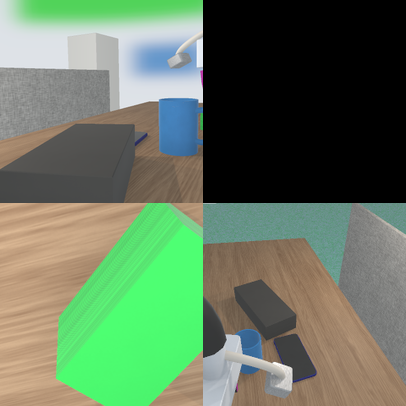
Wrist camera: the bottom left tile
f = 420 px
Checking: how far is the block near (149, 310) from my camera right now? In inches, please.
5.2

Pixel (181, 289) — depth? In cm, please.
13.0

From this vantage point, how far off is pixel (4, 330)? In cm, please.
18.2

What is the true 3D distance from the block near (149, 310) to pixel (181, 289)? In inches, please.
0.5

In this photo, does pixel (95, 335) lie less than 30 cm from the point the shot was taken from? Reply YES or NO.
YES.

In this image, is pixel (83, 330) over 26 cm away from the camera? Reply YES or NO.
NO.

